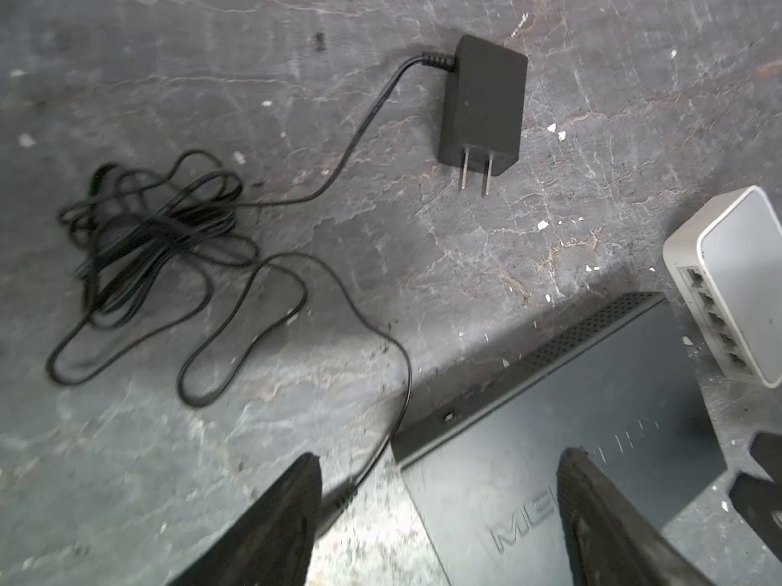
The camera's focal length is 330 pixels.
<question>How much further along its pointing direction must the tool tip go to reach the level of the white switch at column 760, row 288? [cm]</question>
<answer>11.7 cm</answer>
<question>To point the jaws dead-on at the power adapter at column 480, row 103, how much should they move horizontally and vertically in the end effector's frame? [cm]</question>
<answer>2.1 cm to the right, 8.7 cm up</answer>
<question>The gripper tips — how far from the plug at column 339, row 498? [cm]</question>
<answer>8.6 cm</answer>
